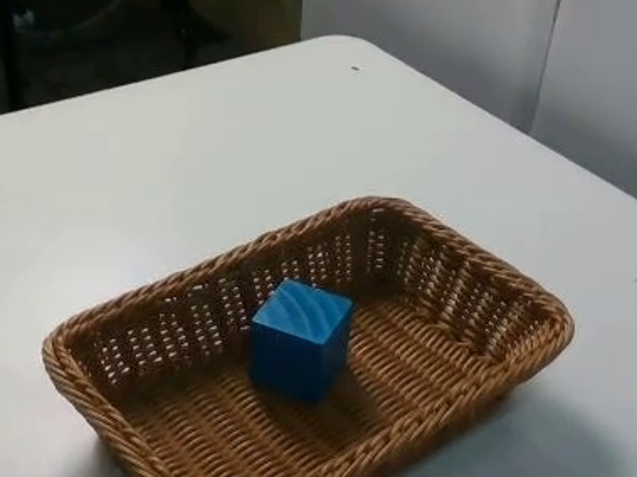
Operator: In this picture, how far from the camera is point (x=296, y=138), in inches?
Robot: From the lens, point (x=296, y=138) is about 38.1 in away.
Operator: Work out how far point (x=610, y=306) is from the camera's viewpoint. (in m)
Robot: Point (x=610, y=306) sits 0.786 m from the camera.
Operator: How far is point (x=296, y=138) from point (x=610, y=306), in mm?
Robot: The distance separating point (x=296, y=138) and point (x=610, y=306) is roughly 335 mm.
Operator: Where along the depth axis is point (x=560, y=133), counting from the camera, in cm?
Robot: The camera is separated from point (x=560, y=133) by 104.8 cm.
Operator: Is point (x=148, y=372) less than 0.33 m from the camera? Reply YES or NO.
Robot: NO
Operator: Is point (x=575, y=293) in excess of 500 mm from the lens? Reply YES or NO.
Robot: YES
